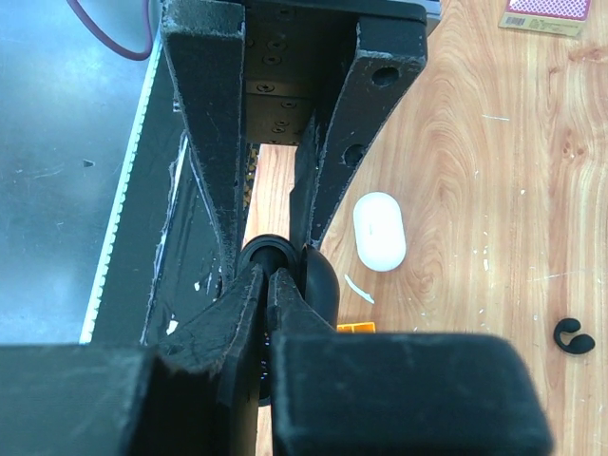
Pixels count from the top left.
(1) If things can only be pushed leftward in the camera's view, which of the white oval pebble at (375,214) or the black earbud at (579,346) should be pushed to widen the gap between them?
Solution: the white oval pebble
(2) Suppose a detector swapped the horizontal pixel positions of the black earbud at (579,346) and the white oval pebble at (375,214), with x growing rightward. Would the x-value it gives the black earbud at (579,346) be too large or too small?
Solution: too small
